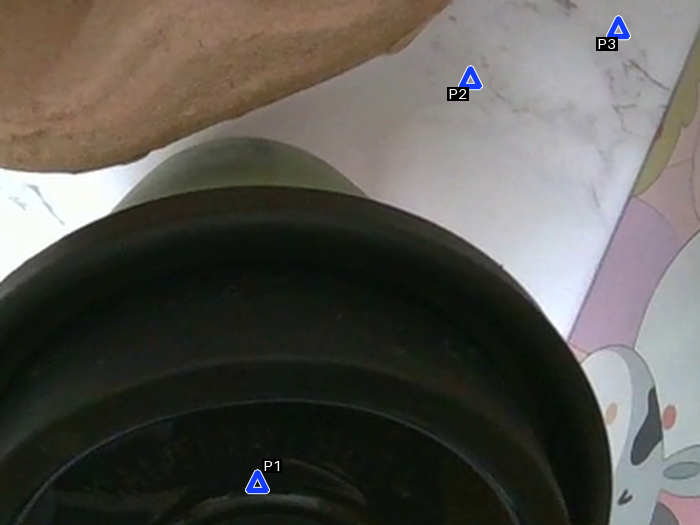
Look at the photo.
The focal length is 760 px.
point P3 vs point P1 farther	point P3
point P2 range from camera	18.8 centimetres
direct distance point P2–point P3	3.6 centimetres
